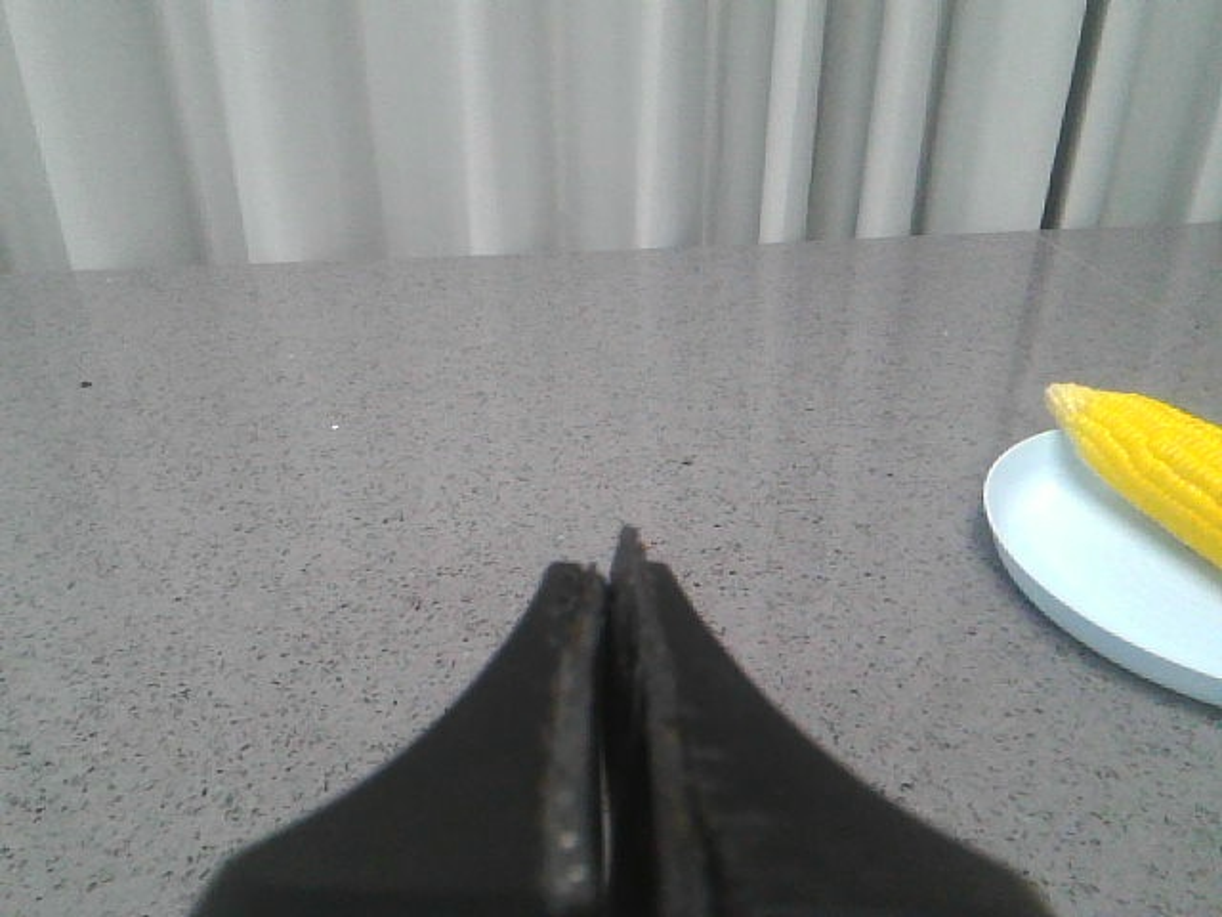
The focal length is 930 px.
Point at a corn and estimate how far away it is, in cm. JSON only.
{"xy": [1148, 447], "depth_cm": 39.2}
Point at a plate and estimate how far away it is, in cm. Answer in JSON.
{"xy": [1089, 558], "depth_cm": 39.0}
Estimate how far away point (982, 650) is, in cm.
34.6
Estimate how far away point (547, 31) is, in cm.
70.8
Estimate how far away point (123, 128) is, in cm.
69.6
